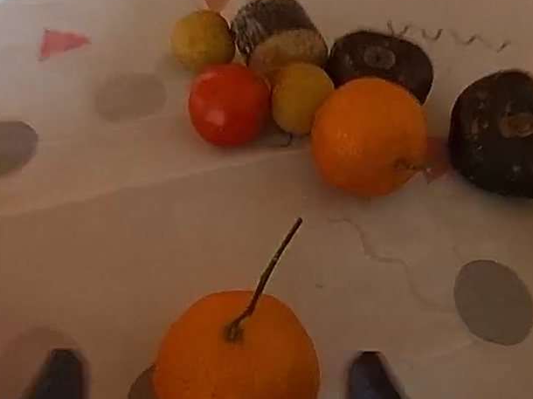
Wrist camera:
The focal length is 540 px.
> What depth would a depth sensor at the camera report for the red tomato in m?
0.18
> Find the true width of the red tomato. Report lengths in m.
0.03
